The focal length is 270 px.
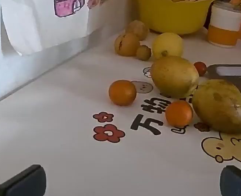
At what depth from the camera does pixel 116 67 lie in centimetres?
42.8

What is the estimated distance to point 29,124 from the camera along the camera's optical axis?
0.849ft

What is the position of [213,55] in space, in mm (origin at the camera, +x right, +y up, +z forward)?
(198, 92, 556)

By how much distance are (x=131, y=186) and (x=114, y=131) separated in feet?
0.25

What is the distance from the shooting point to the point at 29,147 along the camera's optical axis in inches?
9.00

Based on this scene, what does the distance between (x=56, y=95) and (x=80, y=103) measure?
1.33 inches

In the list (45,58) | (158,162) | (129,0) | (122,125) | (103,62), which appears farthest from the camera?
(129,0)

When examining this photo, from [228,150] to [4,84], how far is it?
259mm

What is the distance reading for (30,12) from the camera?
1.001ft

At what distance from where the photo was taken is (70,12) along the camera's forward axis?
385 mm

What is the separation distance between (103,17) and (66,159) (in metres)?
0.36

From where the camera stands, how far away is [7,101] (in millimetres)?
291

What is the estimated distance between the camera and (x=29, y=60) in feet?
1.11

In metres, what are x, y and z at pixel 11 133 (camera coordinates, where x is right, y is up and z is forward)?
(-0.102, -0.033, 0.241)

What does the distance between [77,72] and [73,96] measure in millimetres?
77

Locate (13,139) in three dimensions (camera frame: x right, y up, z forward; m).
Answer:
(-0.098, -0.038, 0.234)

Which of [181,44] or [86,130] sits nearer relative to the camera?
[86,130]

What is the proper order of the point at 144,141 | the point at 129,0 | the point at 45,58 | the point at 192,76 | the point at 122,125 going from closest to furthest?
the point at 144,141 < the point at 122,125 < the point at 192,76 < the point at 45,58 < the point at 129,0

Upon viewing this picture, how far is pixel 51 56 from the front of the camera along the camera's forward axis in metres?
0.39

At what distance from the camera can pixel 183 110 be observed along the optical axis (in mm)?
277

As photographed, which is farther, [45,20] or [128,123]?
[45,20]

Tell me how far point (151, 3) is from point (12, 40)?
15.71 inches

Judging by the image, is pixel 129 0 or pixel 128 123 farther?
pixel 129 0
